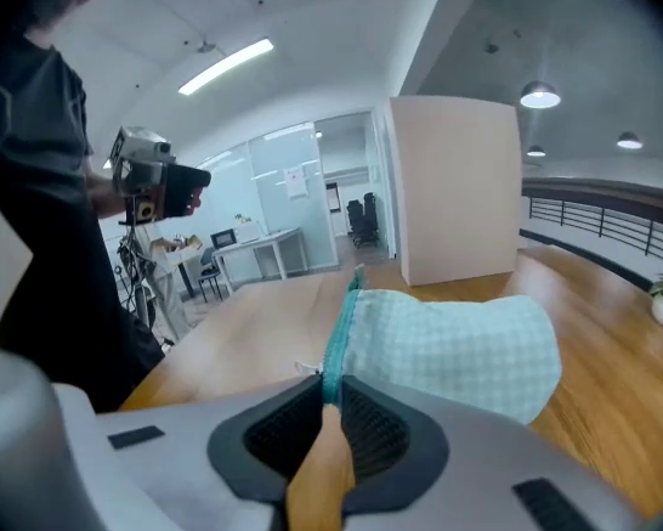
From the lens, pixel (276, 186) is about 2.777 metres away.
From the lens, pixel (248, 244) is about 2.041 metres away.
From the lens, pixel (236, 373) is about 0.199 metres away.
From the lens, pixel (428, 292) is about 0.293 metres away.
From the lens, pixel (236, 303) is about 0.414 metres away.
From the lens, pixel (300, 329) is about 0.267 metres away.
